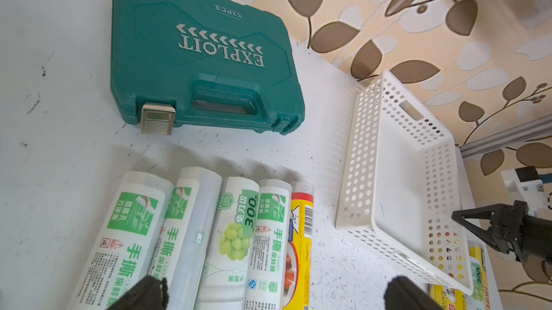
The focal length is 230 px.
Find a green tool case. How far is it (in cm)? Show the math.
Location: (201, 51)
Endpoints: (111, 46), (290, 47)
Size in the image = sqrt((290 - 111)^2 + (47 - 46)^2) = 179 px
Actual size: about 24.3 cm
Distance from the camera = focal length * actual size / size in the image = 230 * 24.3 / 179 = 31.2 cm
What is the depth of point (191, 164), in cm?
29.5
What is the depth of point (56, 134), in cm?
23.3
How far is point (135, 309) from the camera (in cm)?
7.8
